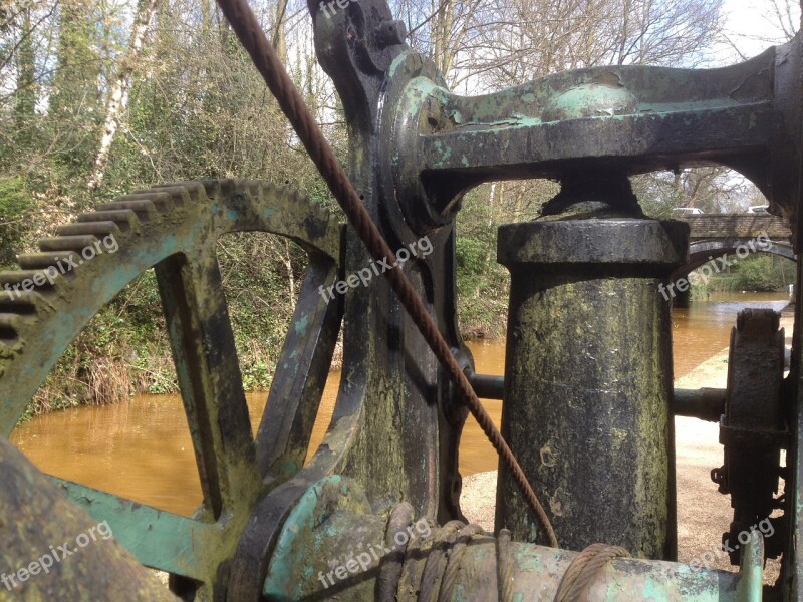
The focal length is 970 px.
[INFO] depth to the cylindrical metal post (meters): 1.7
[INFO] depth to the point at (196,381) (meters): 1.6
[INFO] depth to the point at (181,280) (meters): 1.5
